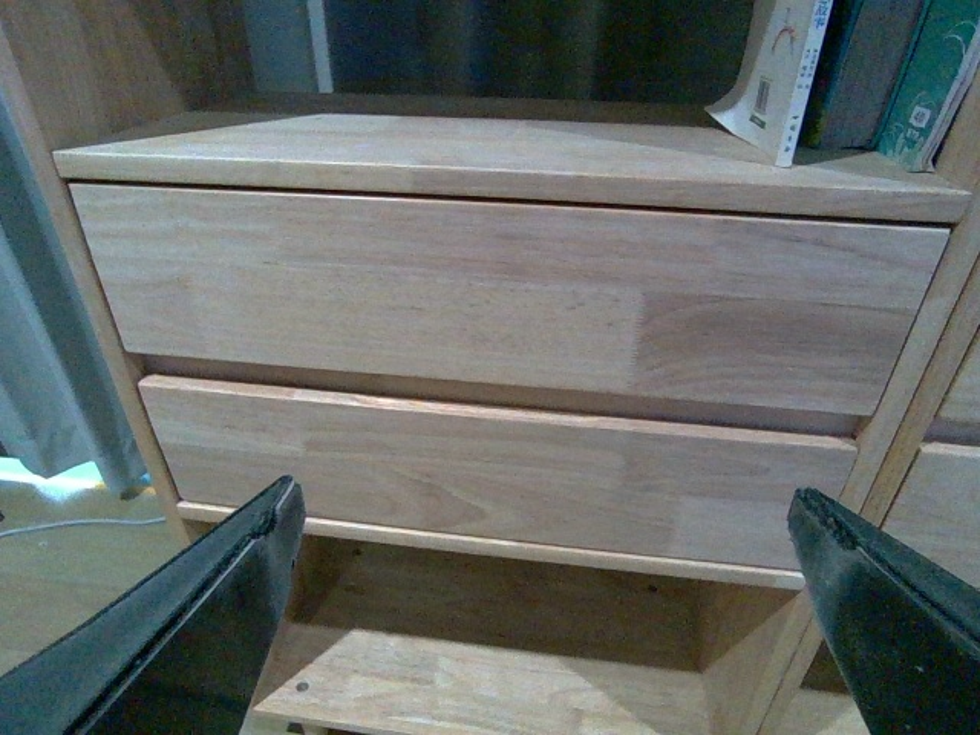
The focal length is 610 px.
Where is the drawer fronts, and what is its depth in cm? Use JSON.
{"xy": [506, 291], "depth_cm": 39.8}
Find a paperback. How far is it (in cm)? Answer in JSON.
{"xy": [778, 80], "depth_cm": 38.2}
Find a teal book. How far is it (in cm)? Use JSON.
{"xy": [928, 86], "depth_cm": 36.3}
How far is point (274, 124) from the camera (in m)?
0.482
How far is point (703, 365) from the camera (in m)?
0.405
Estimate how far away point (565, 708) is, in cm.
71.6
